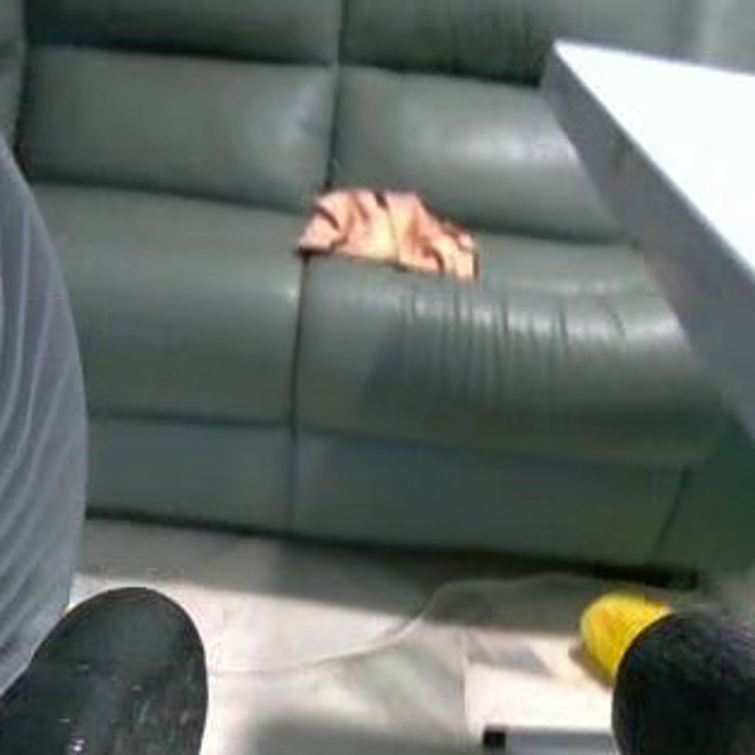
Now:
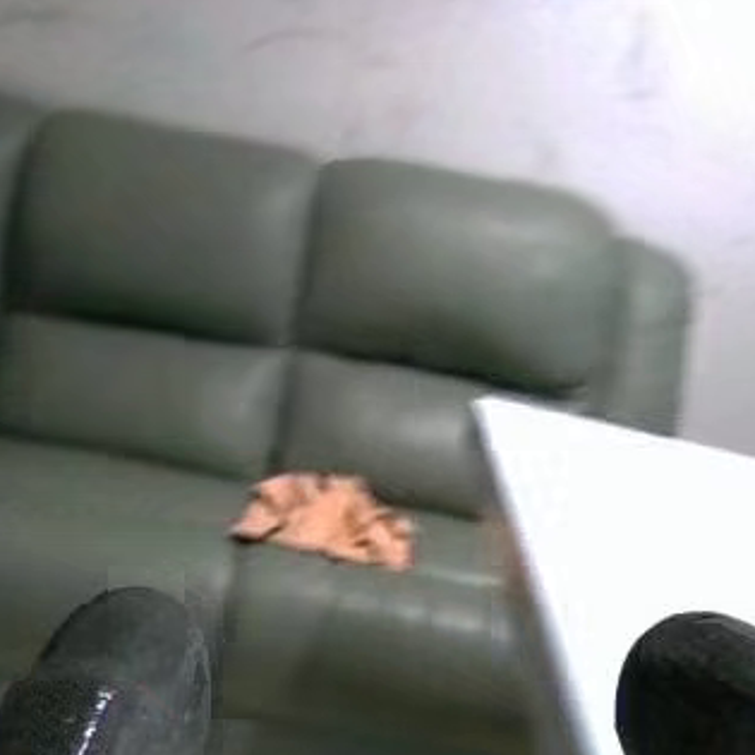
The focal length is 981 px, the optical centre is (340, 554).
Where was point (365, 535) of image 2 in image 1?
[429, 246]
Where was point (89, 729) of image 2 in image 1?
on the gripper
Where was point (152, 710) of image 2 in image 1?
on the gripper
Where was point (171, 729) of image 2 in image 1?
on the gripper
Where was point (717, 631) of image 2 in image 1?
on the gripper
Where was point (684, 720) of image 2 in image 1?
on the gripper
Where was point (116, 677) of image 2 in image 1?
on the gripper
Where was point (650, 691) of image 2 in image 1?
on the gripper
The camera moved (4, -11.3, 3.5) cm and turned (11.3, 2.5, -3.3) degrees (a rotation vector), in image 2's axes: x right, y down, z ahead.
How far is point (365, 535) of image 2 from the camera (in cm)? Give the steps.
In image 1: (429, 246)
Lens distortion: small
Without the rotation = (429, 246) rotated by (-11.3, -2.5, 3.3) degrees = (395, 453)
Shift in y = 453 - 535 = -82 px
Pixels from centre = 453 - 554 = -101 px
Depth = (focal length * move down - pixels from centre * move ahead) / shift = (981 * (-11.3) - (-101) * 3.5) / (-82) = (-11085.3 - (-353.5)) / (-82) = -10731.8 / (-82) = 130.9 cm
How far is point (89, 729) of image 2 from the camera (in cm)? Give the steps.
In image 1: it moves with the camera, so can't triangulate
Depth by eye: about 7.1 cm
